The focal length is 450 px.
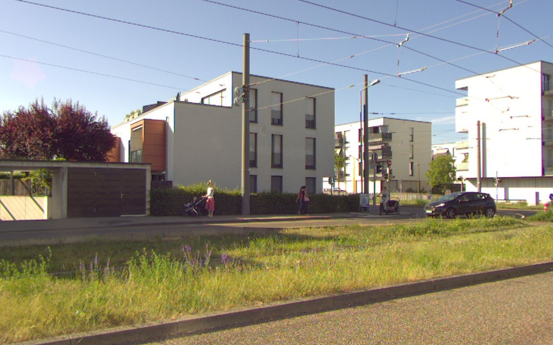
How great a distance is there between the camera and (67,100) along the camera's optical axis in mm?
28177

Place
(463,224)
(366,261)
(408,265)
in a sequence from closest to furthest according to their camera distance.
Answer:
(408,265) → (366,261) → (463,224)

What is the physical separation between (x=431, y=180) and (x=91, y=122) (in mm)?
55156

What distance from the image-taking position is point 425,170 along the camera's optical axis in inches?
2848

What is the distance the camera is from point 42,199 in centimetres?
2479

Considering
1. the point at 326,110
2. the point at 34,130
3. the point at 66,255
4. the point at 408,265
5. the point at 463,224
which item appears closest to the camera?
the point at 408,265

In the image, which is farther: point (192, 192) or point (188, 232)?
point (192, 192)

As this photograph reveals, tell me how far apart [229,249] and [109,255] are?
9.23ft

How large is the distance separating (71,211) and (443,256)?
1731 centimetres

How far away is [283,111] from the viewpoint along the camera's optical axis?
3298 centimetres

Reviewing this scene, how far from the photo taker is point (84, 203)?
2063 cm

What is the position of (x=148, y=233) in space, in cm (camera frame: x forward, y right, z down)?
(1313, -382, 176)

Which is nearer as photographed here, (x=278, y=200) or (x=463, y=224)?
(x=463, y=224)

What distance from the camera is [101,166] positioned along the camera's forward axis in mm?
21175

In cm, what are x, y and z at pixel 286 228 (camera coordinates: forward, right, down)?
(1609, 30, 188)

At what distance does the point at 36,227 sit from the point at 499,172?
58.8 m

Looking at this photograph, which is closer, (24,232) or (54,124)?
(24,232)

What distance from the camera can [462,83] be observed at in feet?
217

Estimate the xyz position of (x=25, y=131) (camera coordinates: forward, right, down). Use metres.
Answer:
(26.52, -15.58, -2.43)

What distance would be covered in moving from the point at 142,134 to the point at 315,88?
14.1 meters

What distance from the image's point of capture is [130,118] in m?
34.5

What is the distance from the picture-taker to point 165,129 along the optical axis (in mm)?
28066

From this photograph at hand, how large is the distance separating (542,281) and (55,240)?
33.6 feet
